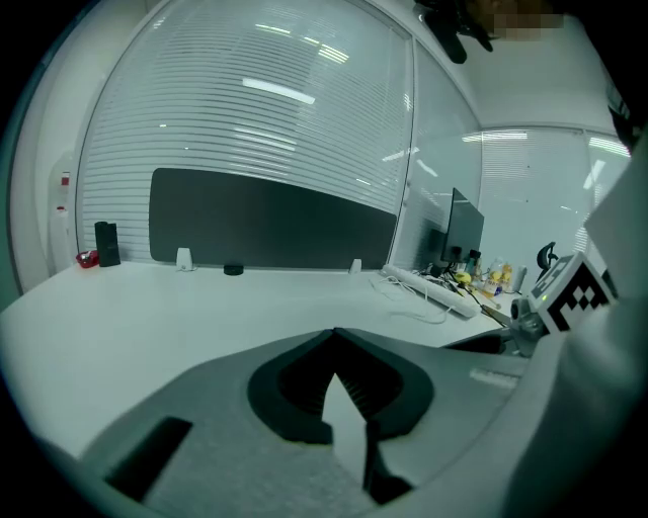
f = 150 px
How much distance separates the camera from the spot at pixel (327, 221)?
Around 45.0 cm
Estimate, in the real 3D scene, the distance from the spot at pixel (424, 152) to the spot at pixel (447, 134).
Around 36.8 cm
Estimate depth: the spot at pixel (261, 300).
Around 28.1 cm
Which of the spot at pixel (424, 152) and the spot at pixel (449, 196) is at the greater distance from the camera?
The spot at pixel (449, 196)
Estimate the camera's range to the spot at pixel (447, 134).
Around 65.3 cm
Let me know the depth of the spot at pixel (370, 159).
Around 49.0 cm
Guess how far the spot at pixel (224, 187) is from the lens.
Around 30.8 cm
